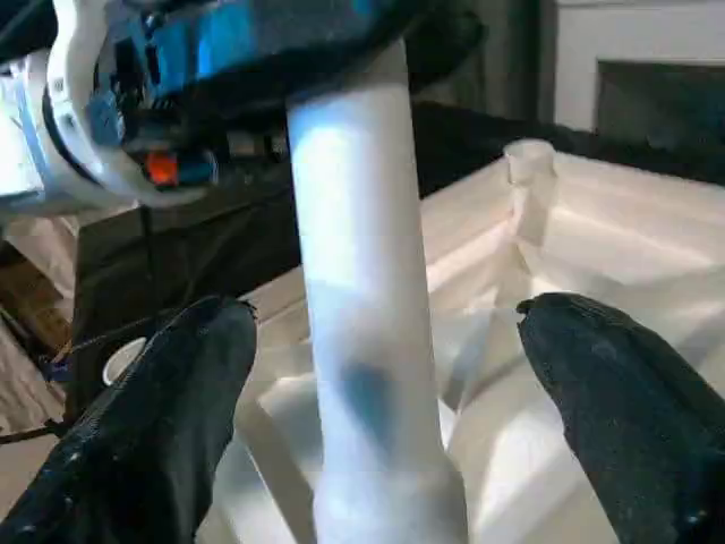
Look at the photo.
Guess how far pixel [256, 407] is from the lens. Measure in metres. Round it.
The depth is 0.30 m.
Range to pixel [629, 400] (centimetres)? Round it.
Approximately 7 cm.
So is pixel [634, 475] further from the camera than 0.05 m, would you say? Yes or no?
yes
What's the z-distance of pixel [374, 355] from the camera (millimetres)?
I'd estimate 116 mm.
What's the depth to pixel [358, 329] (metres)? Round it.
It's 0.12 m away.
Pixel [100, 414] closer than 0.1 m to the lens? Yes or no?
yes
